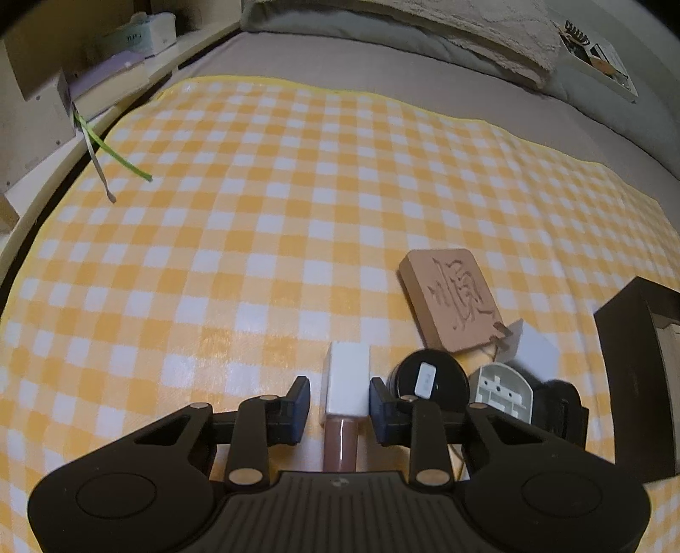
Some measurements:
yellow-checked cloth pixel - column 264, row 221
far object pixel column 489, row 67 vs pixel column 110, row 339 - pixel column 489, row 67
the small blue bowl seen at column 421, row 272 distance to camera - not in view
